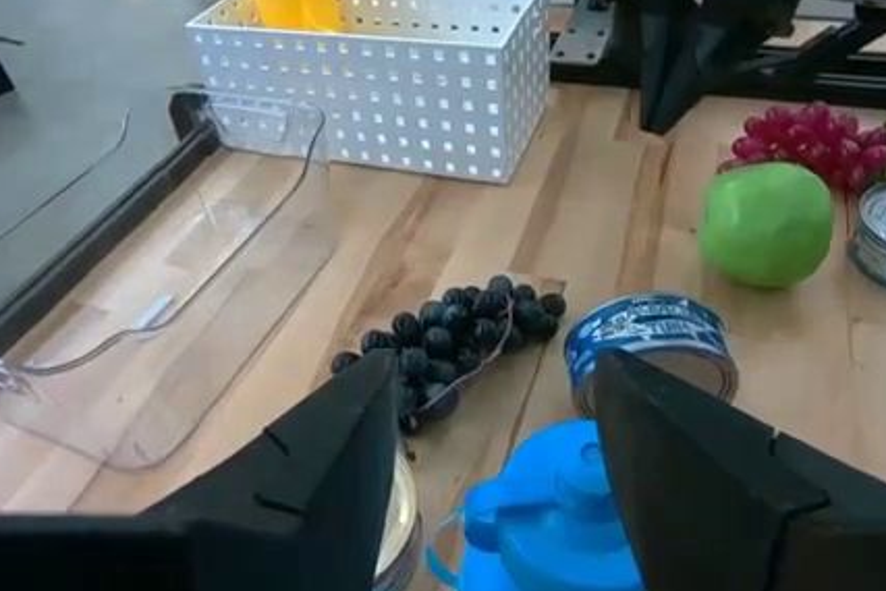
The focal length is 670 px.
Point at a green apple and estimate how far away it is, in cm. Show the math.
Pixel: (766, 229)
Endpoints: (756, 284), (777, 161)
Size in pixels = sqrt((777 - 756)**2 + (284 - 161)**2) = 125 px
Real size ~ 7.7 cm
Distance = focal length * real size / size in pixels = 670 * 7.7 / 125 = 41.3 cm
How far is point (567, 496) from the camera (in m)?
0.169
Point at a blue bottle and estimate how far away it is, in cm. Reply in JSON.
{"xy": [548, 571], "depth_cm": 17.1}
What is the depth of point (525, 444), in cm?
18.5
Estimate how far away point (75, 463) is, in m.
0.395
